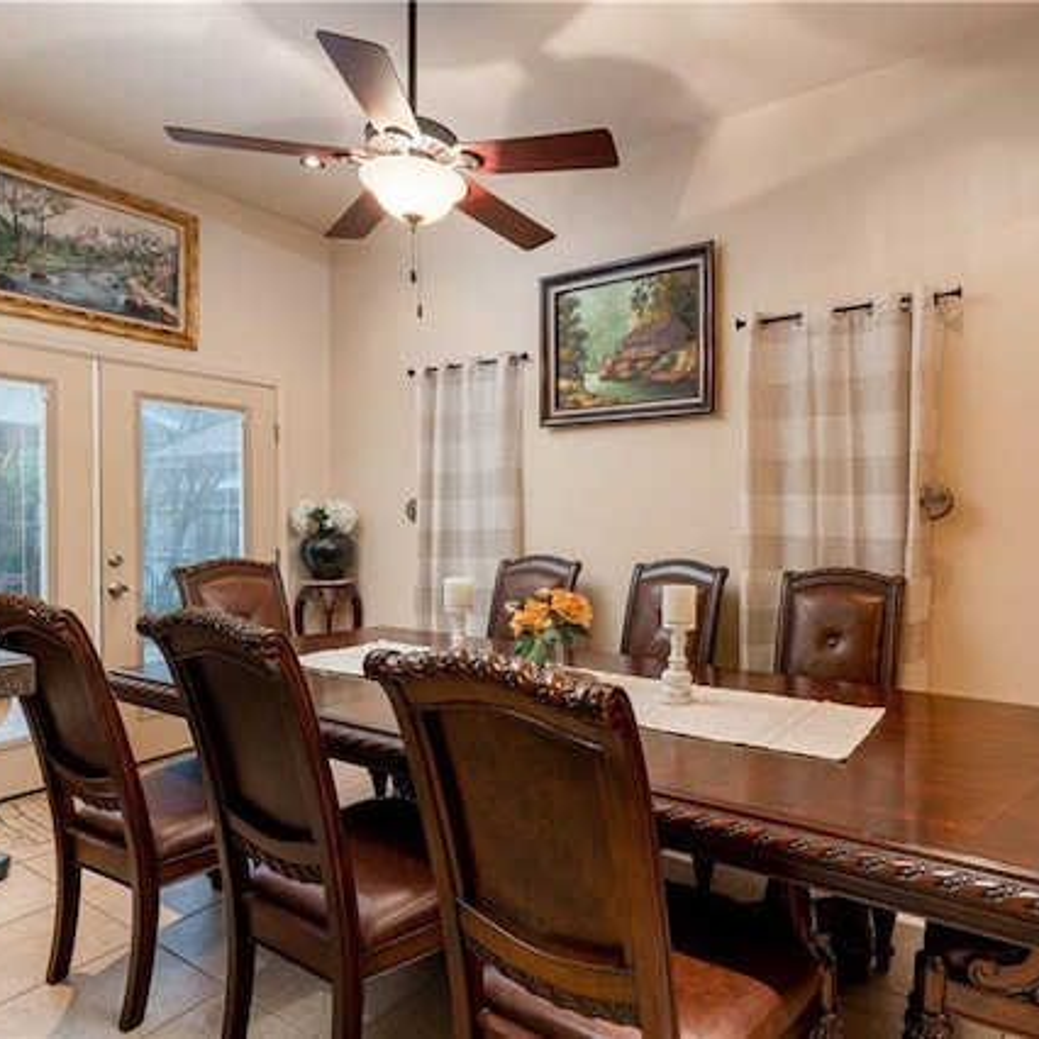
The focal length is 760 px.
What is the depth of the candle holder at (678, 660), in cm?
208.8
